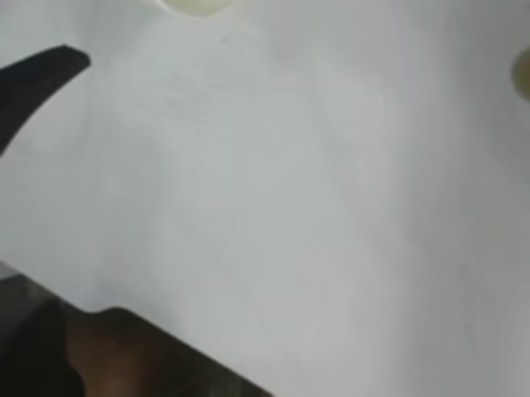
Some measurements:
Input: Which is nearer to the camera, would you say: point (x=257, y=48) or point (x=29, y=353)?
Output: point (x=29, y=353)
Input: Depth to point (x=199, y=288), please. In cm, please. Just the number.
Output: 47.5
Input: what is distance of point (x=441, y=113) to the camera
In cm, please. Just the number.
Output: 34.9
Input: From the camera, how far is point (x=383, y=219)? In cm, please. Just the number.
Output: 38.1
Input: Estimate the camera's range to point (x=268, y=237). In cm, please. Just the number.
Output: 43.3
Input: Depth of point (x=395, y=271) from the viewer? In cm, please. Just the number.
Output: 38.1
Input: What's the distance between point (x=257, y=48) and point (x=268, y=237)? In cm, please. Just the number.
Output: 10.8
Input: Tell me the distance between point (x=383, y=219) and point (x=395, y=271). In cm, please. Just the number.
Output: 2.7
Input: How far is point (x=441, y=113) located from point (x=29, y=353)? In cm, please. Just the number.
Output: 27.5
